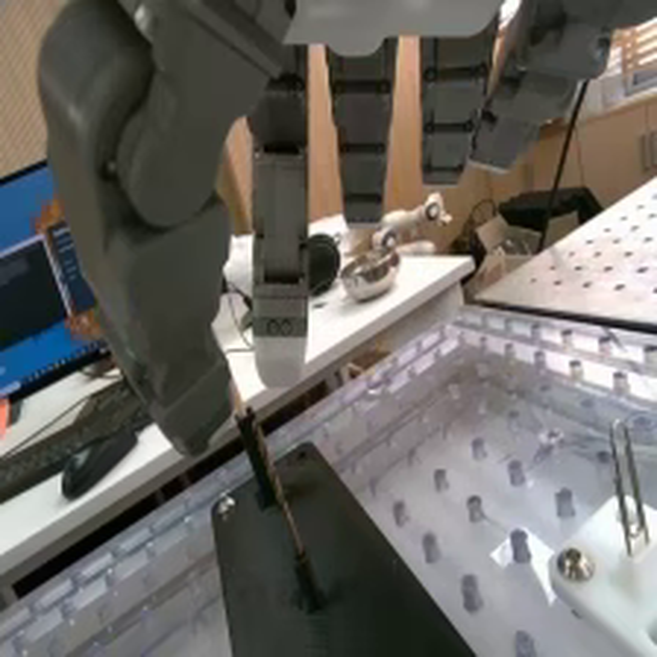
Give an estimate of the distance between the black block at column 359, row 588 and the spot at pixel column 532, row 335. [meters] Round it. 0.19 metres
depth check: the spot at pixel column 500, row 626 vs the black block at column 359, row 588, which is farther the black block at column 359, row 588
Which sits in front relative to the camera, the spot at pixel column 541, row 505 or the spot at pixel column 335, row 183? the spot at pixel column 541, row 505
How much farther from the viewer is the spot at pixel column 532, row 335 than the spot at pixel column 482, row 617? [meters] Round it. 0.14 metres
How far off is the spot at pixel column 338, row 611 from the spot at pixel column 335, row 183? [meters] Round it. 2.66 metres
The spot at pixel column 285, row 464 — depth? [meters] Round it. 0.25 metres
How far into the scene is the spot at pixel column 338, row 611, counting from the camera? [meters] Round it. 0.15 metres
